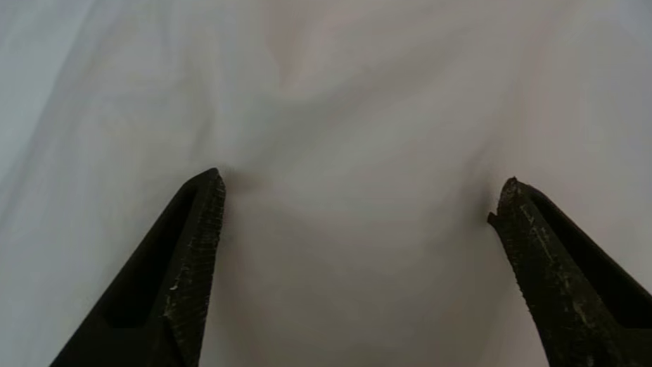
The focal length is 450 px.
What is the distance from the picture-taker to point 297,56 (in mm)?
136

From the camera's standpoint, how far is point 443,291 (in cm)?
12.6

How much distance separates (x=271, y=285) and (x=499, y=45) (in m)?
0.100

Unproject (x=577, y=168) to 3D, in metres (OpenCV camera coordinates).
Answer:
(0.077, -0.005, 0.139)

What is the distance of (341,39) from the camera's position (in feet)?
0.449

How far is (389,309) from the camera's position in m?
0.126

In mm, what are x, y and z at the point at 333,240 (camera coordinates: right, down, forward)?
(2, 16, 125)

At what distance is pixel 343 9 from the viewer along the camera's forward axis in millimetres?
139

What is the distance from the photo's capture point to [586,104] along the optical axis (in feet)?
0.466

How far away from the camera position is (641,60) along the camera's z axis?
14.6cm

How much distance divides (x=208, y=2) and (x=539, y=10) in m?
0.102

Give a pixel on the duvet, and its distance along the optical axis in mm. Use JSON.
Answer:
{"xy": [356, 62], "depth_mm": 135}

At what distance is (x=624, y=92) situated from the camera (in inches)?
5.67

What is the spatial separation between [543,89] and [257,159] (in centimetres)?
9.0

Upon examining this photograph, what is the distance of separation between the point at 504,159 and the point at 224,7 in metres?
0.095
